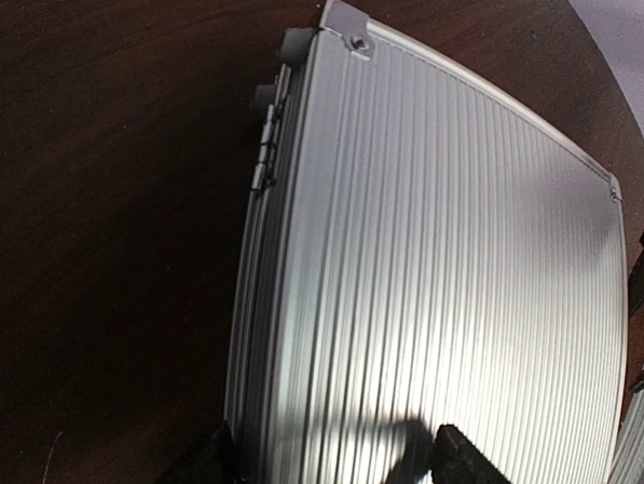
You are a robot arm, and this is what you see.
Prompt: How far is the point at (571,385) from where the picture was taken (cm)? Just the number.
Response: 11.6

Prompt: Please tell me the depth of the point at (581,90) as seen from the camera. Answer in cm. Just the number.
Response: 31.3

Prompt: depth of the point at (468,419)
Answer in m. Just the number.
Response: 0.093

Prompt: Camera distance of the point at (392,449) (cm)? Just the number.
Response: 8.2

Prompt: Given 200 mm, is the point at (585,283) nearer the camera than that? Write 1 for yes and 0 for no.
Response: 1

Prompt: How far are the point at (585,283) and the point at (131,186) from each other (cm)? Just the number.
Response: 19.1

